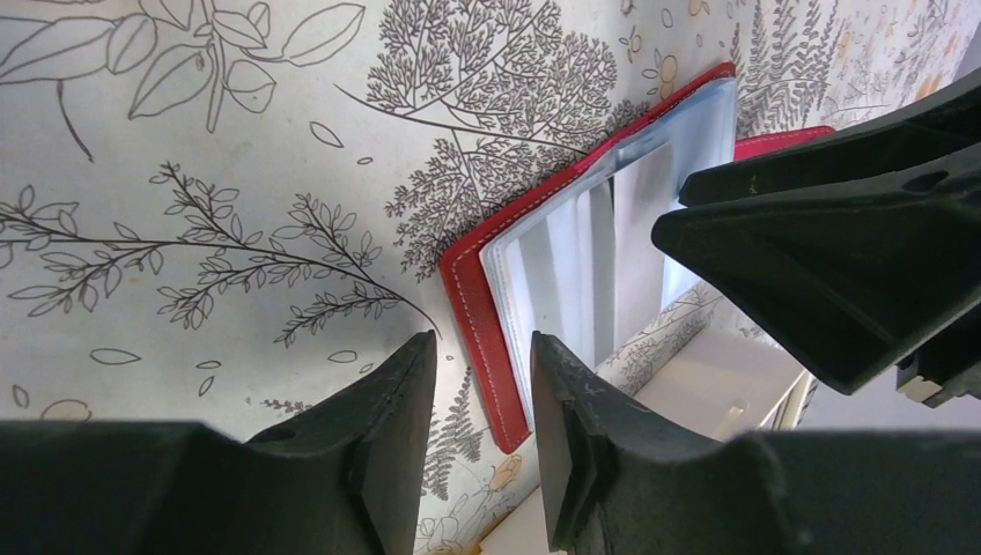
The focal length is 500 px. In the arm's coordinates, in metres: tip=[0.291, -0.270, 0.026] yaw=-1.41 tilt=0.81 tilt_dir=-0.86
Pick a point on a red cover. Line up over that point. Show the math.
Red cover: at (467, 289)
Going straight down, the gripper lands at: (464, 331)
Offset right in the image ~ 0.000 m
Offset up in the image ~ 0.015 m
Image right, in the arm's axes = (cos(yaw), sin(yaw)) = (cos(-1.41), sin(-1.41)) = (0.160, -0.987)
Image up, in the arm's axes = (-sin(yaw), cos(yaw)) = (0.987, 0.160)
Move = offset right * image right + offset up * image up = 0.000 * (0.160, -0.987) + 0.015 * (0.987, 0.160) = (0.015, 0.002) m
Target = tip + move = (0.291, -0.270) + (0.015, 0.002) = (0.306, -0.268) m
Length of the move = sqrt(0.015**2 + 0.002**2) = 0.015 m
Lined up already (within 0.02 m)? 0.015 < 0.02, so yes
